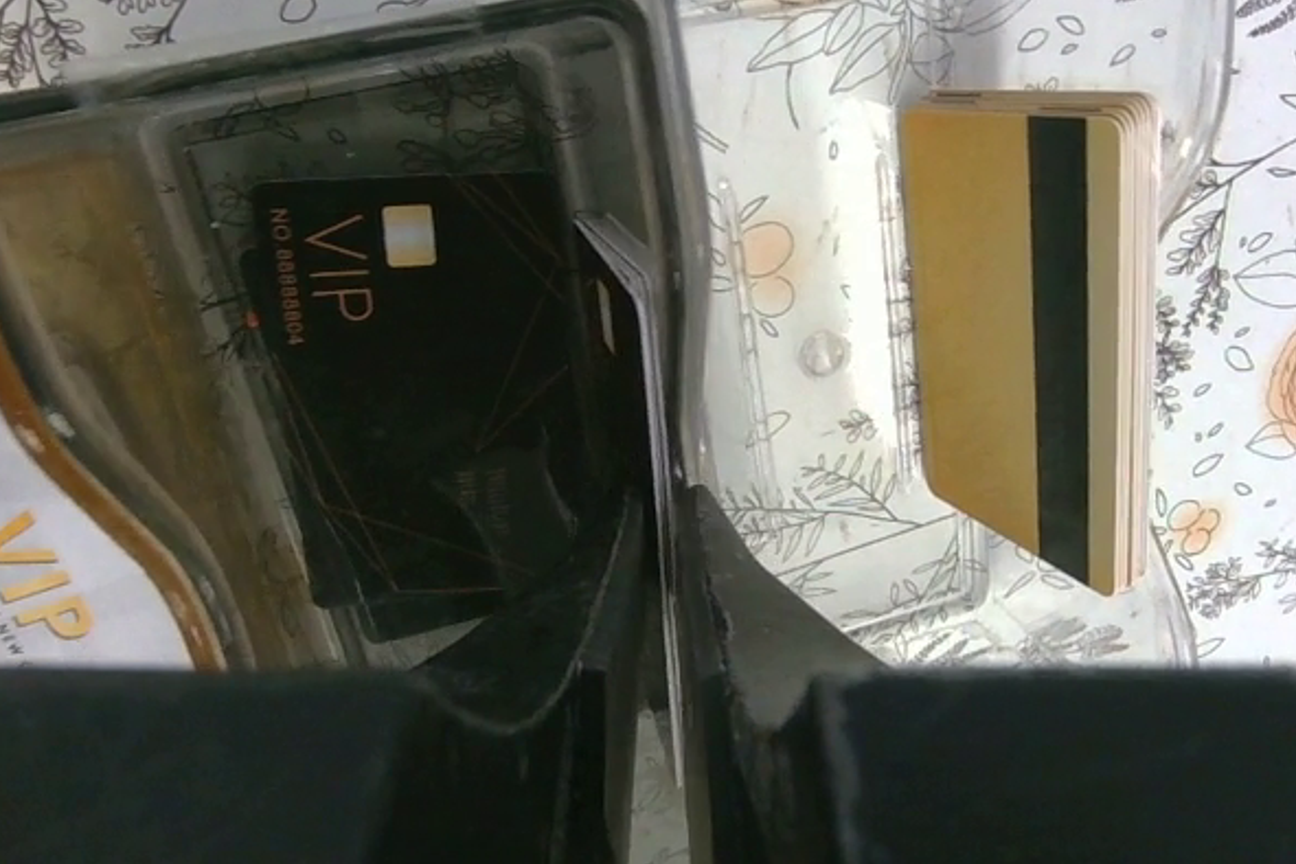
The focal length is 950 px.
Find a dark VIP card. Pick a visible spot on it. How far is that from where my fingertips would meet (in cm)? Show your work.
Where the fingertips would meet: at (659, 504), depth ≈ 14.9 cm
Dark VIP card: at (413, 268), depth ≈ 16.8 cm
Ahead = object depth - fingertip depth = 16.8 - 14.9 = 1.9 cm
Right of the fingertips ≈ -4.4 cm
Down from the fingertips ≈ -3.9 cm
Total distance = √(ahead² + right² + down²) = √(1.9² + (-4.4)² + (-3.9)²) = 6.2 cm
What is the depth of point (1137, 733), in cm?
3.2
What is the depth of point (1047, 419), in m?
0.18
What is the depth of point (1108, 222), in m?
0.15
